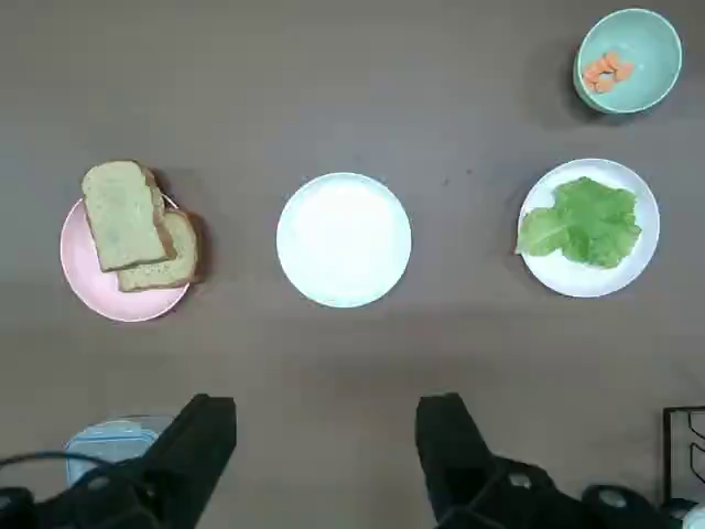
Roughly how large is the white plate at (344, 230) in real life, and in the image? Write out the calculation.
Physical span ≈ 18.4 cm
Edges: (343, 173), (343, 306)
Span in pixels = 306 - 173 = 133 px
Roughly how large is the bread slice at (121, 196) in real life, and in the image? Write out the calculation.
Physical span ≈ 14.0 cm
Edges: (113, 160), (138, 262)
Span in pixels = √((138 - 113)² + (262 - 160)²) = 105 px
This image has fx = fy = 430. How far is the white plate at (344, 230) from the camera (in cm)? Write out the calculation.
Distance from the camera = focal length · physical span / span in pixels = 430 · 18.4 / 133 = 59.5 cm
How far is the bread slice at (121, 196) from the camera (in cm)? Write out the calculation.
Distance from the camera = focal length · physical span / span in pixels = 430 · 14.0 / 105 = 57.3 cm
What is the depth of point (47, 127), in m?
0.62
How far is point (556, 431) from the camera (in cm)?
61.0
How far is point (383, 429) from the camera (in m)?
0.63
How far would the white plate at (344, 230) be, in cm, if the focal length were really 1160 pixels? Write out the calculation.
Distance from the camera = focal length · physical span / span in pixels = 1160 · 18.4 / 133 = 160.5 cm
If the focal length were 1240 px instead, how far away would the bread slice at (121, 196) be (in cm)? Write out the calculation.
Distance from the camera = focal length · physical span / span in pixels = 1240 · 14.0 / 105 = 165.3 cm
